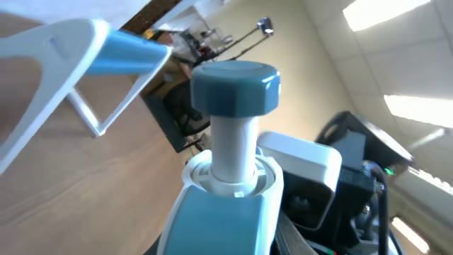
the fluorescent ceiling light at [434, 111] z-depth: 281.3 cm
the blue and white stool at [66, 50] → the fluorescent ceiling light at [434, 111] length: 380.5 cm
